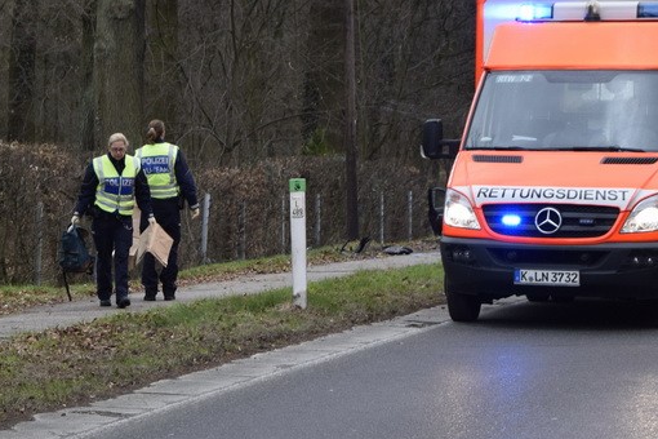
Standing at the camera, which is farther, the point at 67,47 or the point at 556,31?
the point at 67,47

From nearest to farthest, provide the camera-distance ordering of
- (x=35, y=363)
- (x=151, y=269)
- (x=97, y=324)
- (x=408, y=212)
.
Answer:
(x=35, y=363) → (x=97, y=324) → (x=151, y=269) → (x=408, y=212)

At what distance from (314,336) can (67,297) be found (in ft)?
15.8

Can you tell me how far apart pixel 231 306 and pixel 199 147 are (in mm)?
21470

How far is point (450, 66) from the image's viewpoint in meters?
43.5

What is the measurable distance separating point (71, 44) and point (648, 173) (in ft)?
81.1

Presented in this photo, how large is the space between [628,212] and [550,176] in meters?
0.77

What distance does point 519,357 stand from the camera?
45.7ft

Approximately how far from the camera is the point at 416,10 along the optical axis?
4322 centimetres

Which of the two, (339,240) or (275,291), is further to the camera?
(339,240)

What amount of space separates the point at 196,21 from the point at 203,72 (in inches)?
55.2

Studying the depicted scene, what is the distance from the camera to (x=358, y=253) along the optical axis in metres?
29.8

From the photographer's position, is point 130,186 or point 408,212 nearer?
point 130,186

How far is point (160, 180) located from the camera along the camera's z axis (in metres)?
18.8

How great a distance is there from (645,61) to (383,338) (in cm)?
361

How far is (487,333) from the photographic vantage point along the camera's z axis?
624 inches

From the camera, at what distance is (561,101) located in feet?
55.1

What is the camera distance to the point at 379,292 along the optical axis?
19.2 m

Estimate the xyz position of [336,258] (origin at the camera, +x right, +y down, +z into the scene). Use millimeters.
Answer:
(107, 607, 28381)

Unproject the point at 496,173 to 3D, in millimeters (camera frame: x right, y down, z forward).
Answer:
(1466, -404, 16255)

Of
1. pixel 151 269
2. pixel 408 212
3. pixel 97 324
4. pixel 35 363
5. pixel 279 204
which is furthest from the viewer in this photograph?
pixel 408 212

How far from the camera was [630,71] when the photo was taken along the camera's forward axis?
657 inches

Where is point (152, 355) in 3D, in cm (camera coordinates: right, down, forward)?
(-131, 102, 1362)
